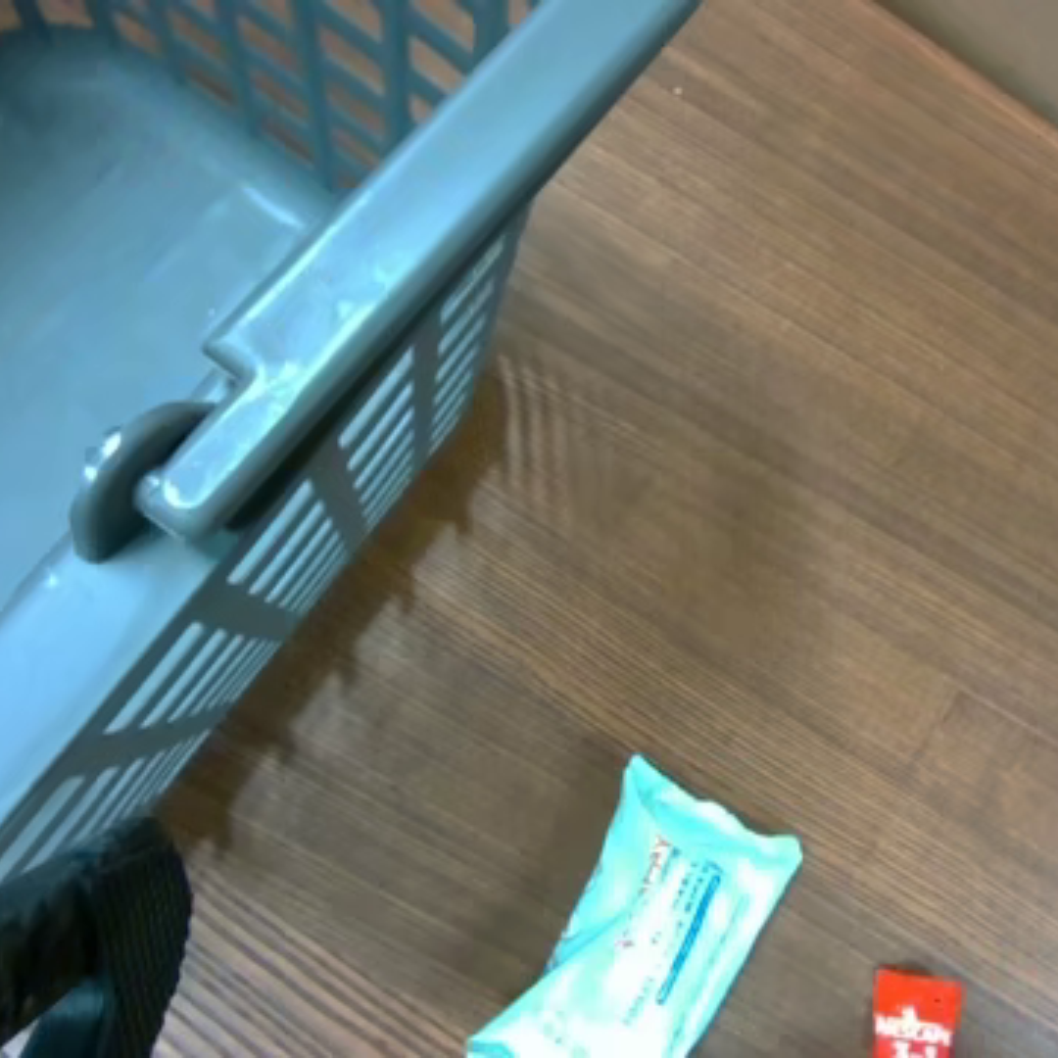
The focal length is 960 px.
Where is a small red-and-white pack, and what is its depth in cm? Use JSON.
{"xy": [918, 1000], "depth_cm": 38.6}
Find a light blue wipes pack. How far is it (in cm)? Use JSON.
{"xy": [683, 891], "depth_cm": 35.7}
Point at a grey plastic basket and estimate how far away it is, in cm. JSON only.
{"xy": [69, 192], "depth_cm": 36.3}
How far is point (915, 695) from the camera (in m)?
0.415
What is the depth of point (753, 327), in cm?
43.6
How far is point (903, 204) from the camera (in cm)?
46.5
